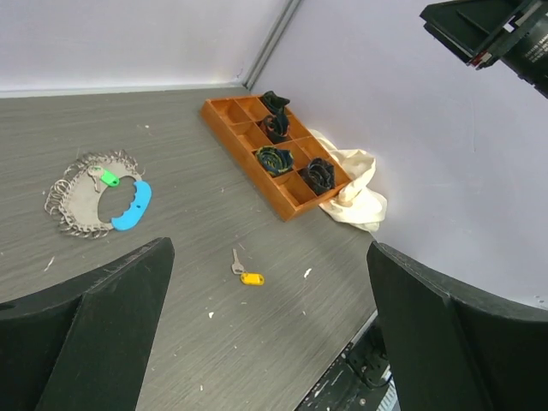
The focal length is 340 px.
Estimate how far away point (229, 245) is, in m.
0.635
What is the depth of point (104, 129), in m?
0.647
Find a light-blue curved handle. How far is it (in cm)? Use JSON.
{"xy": [122, 223], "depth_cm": 54.7}
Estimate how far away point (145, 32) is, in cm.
69.6
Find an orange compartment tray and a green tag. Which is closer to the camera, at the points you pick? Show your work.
Orange compartment tray: pixel (238, 128), depth ≈ 82.1 cm
Green tag: pixel (109, 179), depth ≈ 58.2 cm
Comparison: 58.2 < 82.1
Closer: green tag
